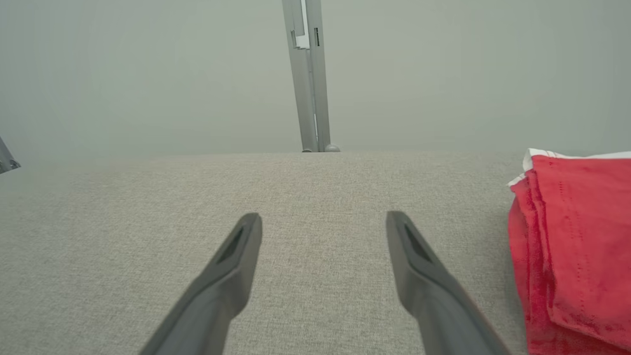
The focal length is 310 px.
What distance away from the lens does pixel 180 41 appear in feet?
2.19

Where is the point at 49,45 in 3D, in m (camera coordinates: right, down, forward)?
(-0.614, -0.306, 0.710)

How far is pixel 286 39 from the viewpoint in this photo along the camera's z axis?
63.6 centimetres

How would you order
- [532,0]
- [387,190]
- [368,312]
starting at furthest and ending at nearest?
1. [532,0]
2. [387,190]
3. [368,312]

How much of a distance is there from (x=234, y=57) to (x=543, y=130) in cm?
65.2

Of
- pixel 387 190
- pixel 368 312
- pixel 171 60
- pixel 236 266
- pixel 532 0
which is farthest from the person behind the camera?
pixel 171 60

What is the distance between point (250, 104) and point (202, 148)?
18.5cm

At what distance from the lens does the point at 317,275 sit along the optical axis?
240 millimetres

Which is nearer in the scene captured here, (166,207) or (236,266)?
(236,266)

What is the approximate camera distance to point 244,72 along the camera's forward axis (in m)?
0.68

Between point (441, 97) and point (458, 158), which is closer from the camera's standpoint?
point (458, 158)

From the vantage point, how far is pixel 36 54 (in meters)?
0.73

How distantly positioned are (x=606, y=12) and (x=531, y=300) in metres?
0.60

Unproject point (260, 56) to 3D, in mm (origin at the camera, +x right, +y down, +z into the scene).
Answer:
(-115, -249, 661)

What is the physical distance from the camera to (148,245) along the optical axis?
0.29 metres

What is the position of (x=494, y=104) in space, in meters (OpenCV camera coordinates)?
(0.356, -0.145, 0.633)

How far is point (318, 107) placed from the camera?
2.293ft

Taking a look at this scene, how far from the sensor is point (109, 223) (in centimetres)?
33.0

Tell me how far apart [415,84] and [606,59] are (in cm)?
32.5

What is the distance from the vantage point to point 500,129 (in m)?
0.66

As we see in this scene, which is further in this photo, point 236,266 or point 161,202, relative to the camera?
point 161,202

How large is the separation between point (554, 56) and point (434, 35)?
0.707ft

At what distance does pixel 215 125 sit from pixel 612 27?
2.583 ft
